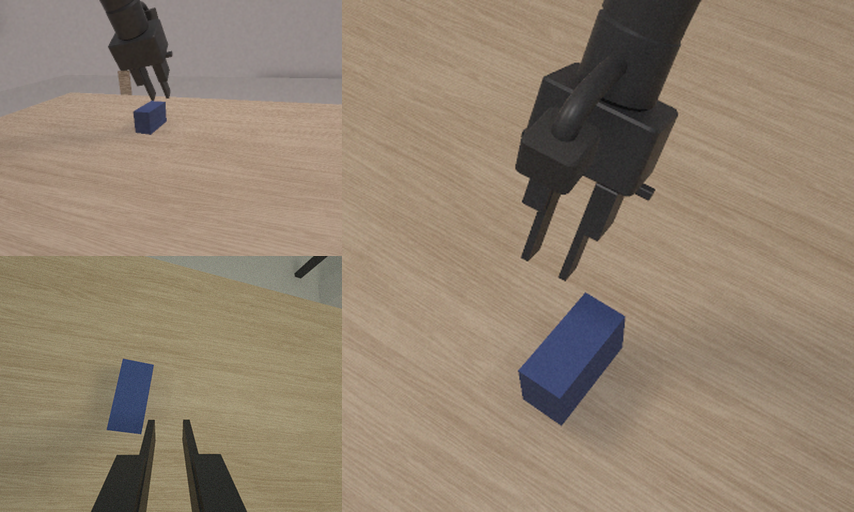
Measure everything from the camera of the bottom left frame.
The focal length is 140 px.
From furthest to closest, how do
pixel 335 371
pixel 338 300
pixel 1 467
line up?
pixel 338 300, pixel 335 371, pixel 1 467

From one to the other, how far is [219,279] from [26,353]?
340mm

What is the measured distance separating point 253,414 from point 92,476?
254mm

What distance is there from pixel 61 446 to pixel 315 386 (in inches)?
17.00

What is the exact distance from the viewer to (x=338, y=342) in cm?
29.2

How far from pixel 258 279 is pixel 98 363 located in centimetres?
172.2

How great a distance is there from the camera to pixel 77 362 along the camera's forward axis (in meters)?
0.196

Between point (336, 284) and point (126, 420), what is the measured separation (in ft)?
7.100

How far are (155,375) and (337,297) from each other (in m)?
2.022

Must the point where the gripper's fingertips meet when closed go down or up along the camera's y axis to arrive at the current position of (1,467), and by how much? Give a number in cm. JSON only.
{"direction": "down", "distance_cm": 5.7}

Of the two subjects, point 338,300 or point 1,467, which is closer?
point 1,467

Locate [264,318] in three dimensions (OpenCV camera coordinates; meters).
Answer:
(0.182, -0.128, 0.268)

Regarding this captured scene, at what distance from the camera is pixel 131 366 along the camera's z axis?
0.525ft

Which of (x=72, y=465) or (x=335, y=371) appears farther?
(x=335, y=371)

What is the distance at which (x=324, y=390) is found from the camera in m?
0.265

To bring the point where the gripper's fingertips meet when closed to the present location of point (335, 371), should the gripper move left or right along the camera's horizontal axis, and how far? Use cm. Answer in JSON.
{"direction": "right", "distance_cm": 33.6}

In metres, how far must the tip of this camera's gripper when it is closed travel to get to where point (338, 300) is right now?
2.112

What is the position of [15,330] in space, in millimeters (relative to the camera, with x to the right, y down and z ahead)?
(-215, -74, 189)

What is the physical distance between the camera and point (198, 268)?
118.5cm

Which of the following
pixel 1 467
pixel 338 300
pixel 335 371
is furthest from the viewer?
pixel 338 300

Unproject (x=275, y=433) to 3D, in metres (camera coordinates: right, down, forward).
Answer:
(0.178, 0.084, 0.232)

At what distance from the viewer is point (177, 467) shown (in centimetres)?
19.6

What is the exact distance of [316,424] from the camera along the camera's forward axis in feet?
0.815

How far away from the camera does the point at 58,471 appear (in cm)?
17.1

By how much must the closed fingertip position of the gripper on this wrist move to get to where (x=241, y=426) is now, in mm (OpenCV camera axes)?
(117, 28, 99)

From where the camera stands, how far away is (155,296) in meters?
0.234

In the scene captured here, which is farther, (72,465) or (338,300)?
(338,300)
